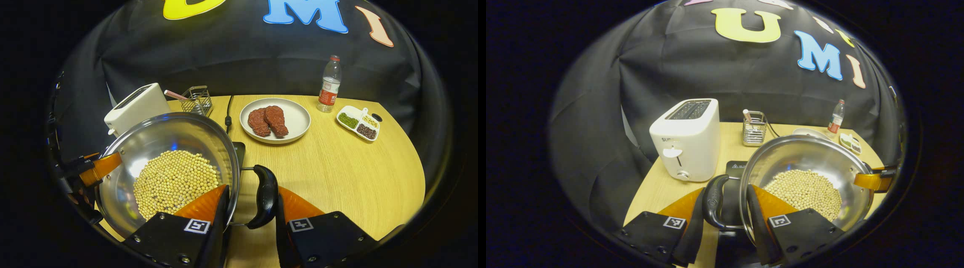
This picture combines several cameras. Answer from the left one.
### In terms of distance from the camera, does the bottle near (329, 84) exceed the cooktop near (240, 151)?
yep

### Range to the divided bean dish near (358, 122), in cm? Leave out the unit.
31.3

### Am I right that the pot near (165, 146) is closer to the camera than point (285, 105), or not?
yep

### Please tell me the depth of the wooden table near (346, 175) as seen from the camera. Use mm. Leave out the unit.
221

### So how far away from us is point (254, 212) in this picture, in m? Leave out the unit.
0.211

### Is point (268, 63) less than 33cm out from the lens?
nope

